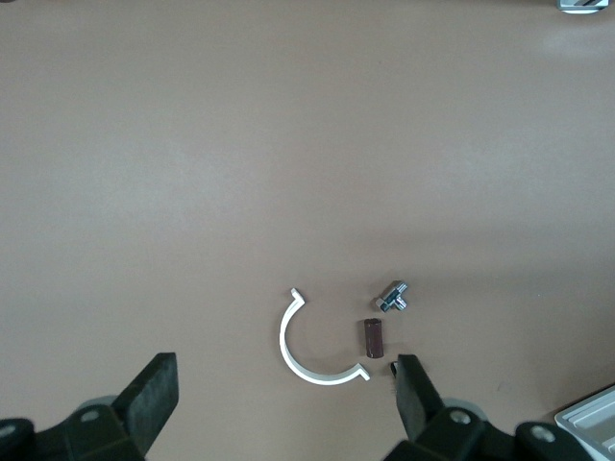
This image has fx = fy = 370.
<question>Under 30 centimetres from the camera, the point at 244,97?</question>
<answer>no</answer>
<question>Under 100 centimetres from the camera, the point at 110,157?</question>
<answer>yes</answer>
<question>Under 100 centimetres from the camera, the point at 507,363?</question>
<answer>yes</answer>
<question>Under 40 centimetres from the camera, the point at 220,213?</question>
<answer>no</answer>
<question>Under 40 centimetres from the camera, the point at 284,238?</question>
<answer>no</answer>
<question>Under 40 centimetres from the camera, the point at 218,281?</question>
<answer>no</answer>
